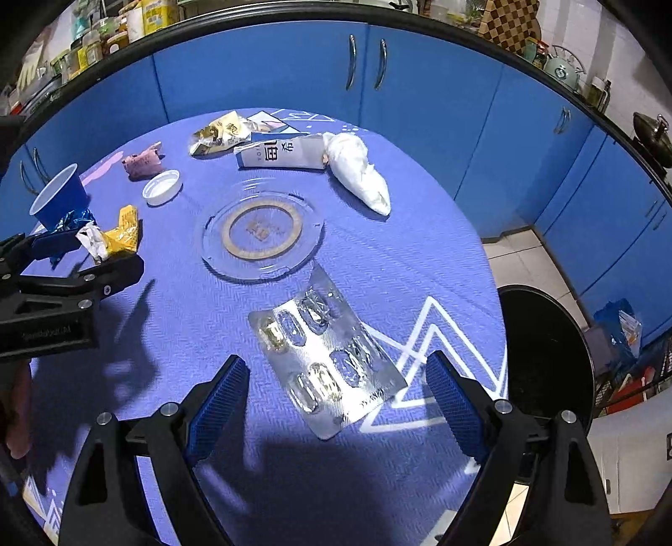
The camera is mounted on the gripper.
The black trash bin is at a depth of 25.5 cm.
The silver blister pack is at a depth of 11.9 cm.
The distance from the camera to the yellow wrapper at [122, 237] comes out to 14.3 cm.
